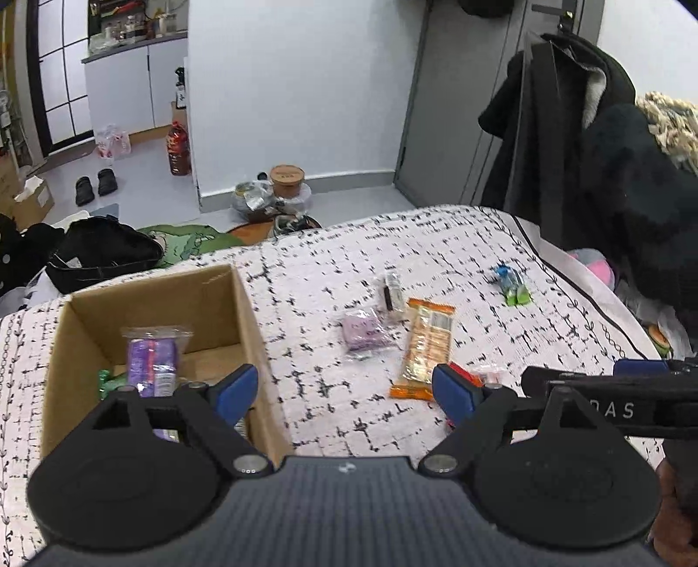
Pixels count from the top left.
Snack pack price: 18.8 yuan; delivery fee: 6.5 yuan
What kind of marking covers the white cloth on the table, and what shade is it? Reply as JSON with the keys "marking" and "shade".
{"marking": "small scattered print", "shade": "dark"}
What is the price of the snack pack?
18.8 yuan
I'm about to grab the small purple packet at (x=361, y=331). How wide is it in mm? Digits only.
40
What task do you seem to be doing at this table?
Packing small packaged items into a box
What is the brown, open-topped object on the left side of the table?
A cardboard box
